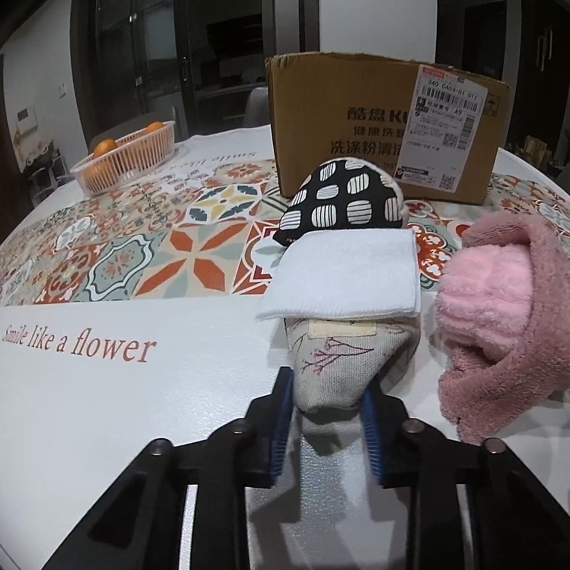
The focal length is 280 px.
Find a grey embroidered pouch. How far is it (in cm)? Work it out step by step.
Location: (342, 363)
Opposite edges: (352, 322), (353, 406)
Apparent size = √((353 − 352)² + (406 − 322)²) = 84 px
Real size ≈ 3.4 cm
Distance = focal length × real size ÷ apparent size = 280 × 3.4 ÷ 84 = 11.3 cm
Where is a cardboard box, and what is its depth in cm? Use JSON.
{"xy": [374, 134], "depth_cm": 21.4}
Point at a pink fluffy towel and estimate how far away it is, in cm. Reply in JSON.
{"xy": [508, 323], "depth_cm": 9.7}
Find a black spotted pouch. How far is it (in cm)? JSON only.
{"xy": [342, 204], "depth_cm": 17.9}
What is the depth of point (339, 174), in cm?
19.1
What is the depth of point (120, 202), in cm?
31.6
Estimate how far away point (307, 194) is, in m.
0.20
